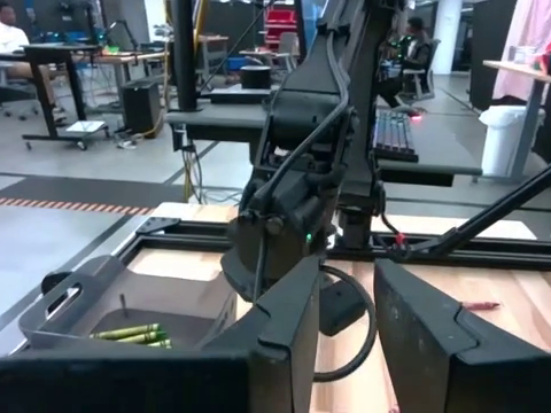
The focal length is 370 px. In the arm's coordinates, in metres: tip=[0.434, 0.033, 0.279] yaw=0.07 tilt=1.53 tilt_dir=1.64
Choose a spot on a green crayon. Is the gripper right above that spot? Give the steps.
Green crayon: pixel (123, 333)
Spot straight below the gripper: below the picture
Gap right in the picture ≈ -0.235 m
Gap up in the picture ≈ 0.260 m
Picture right, in the arm's axes = (cos(yaw), sin(yaw)) = (cos(0.07), sin(0.07)) = (0.998, 0.070)
Picture up, in the arm's axes = (-sin(yaw), cos(yaw)) = (-0.070, 0.998)
Move = gap right * picture right + gap up * picture up = -0.235 * (0.998, 0.070) + 0.260 * (-0.070, 0.998) = (-0.253, 0.243) m
New position = tip + move = (0.434, 0.033) + (-0.253, 0.243) = (0.181, 0.276) m
Distance to move = sqrt((-0.253)^2 + 0.243^2) = 0.351 m
Lined up (within 0.02 m)? 0.351 >= 0.02, so no
